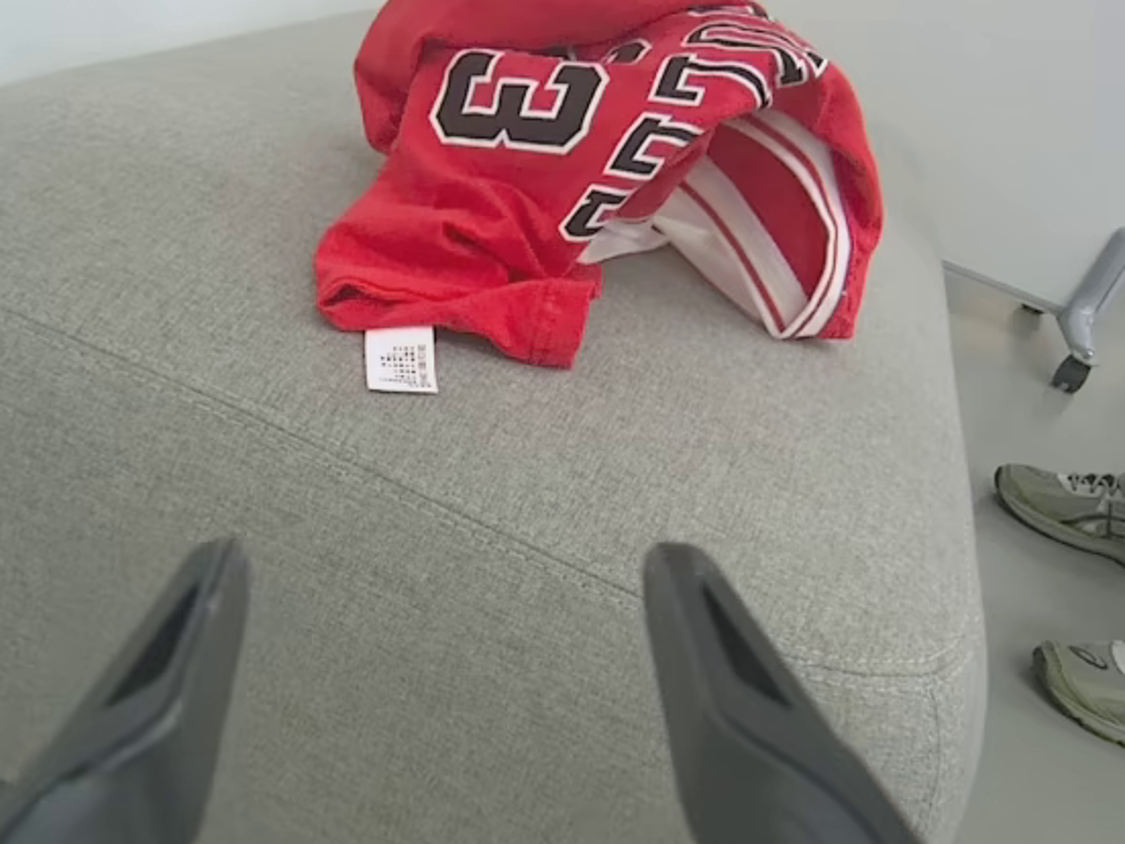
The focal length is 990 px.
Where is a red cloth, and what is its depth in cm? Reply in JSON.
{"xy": [600, 119], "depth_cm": 36.9}
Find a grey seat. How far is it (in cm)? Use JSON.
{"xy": [29, 378], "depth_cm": 34.8}
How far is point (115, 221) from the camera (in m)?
0.38
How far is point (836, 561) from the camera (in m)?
0.35
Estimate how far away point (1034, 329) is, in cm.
163.7
